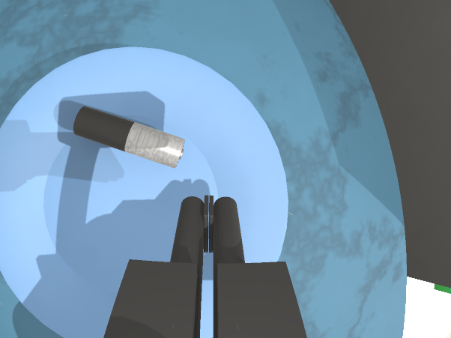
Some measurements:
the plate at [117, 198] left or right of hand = left
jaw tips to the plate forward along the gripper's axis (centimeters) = 2.5
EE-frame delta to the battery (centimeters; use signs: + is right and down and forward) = [-4.4, -3.1, 2.6]
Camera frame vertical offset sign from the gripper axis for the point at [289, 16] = up
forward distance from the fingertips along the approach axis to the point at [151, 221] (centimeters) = 2.2
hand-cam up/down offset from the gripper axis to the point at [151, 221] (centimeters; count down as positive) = 2.3
